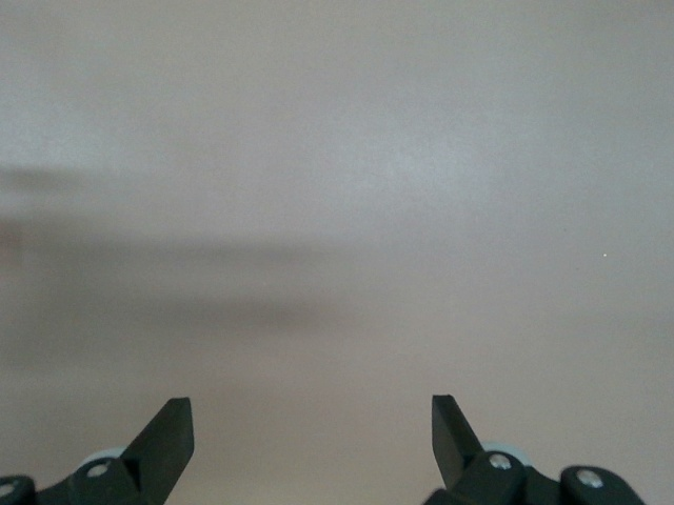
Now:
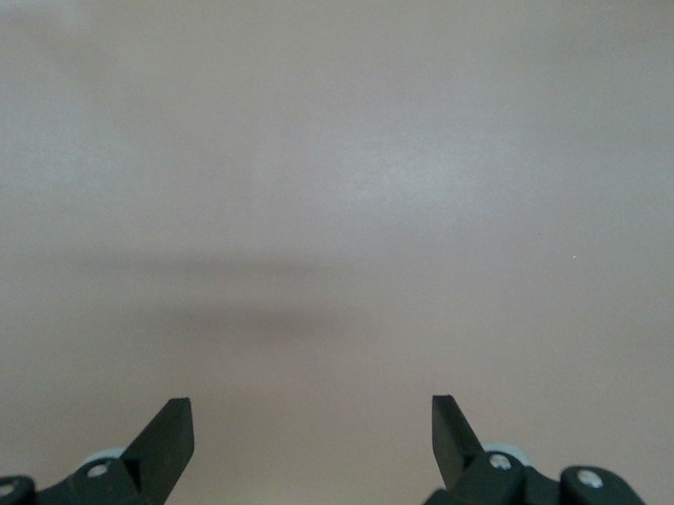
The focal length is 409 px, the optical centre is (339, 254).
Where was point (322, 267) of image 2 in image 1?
[318, 269]
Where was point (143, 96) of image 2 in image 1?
[110, 74]
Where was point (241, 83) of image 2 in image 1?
[222, 58]
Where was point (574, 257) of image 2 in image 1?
[604, 255]
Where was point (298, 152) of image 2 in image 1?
[289, 137]
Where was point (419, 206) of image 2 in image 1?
[428, 199]
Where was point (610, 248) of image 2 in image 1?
[645, 245]
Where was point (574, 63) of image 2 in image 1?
[609, 30]
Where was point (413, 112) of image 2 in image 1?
[420, 90]
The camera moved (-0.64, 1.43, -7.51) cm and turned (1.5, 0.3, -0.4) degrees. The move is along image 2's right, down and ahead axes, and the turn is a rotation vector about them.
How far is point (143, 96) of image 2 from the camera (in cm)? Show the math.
Same point in image 1: (110, 74)
Lens distortion: small
Corrected for the turn = (110, 74) rotated by (-1.5, -0.3, 0.4) degrees = (111, 85)
Parallax in x = 111 - 143 = -32 px
Pixels from centre = 111 - 339 = -228 px
Depth = (focal length * move right - pixels from centre * move ahead) / parallax = (409 * (-0.64) - (-228) * (-7.51)) / (-32) = (-261.76 - 1712.28) / (-32) = -1974.04 / (-32) = 61.7 cm
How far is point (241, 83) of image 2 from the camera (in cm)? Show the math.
Same point in image 1: (222, 58)
Lens distortion: small
Corrected for the turn = (222, 58) rotated by (-1.5, -0.3, 0.4) degrees = (222, 70)
Parallax in x = 222 - 241 = -19 px
Pixels from centre = 222 - 339 = -117 px
Depth = (focal length * move right - pixels from centre * move ahead) / parallax = (409 * (-0.64) - (-117) * (-7.51)) / (-19) = (-261.76 - 878.67) / (-19) = -1140.43 / (-19) = 60.0 cm
